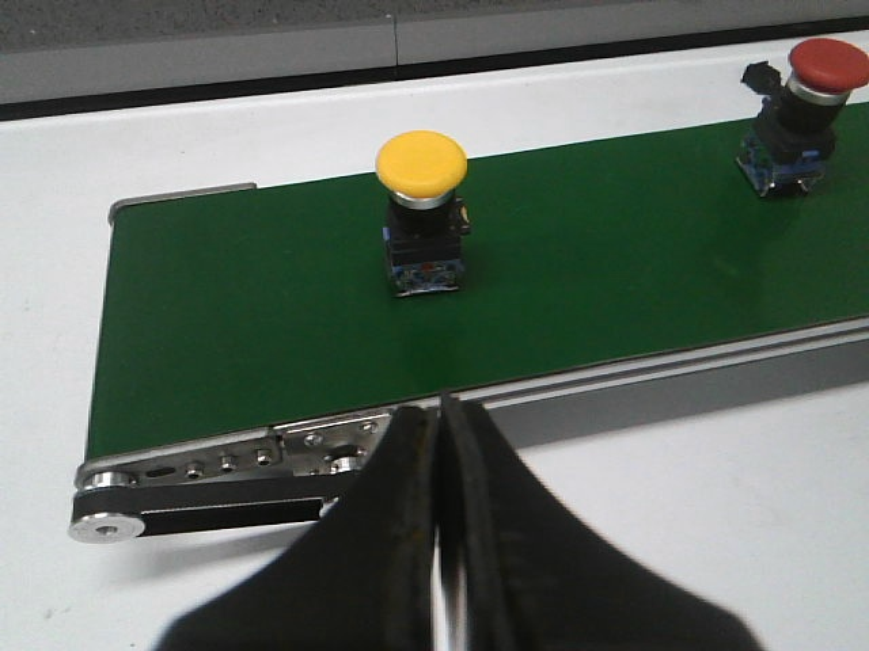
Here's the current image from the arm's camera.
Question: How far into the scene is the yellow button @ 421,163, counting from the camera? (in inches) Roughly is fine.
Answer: Somewhere near 10 inches.

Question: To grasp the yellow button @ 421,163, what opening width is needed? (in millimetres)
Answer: About 36 millimetres across.

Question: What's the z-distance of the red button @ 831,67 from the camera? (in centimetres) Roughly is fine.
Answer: Estimated at 30 centimetres.

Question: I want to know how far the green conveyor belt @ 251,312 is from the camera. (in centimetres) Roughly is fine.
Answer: Close to 32 centimetres.

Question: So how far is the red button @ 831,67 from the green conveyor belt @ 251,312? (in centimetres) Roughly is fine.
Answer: Approximately 29 centimetres.

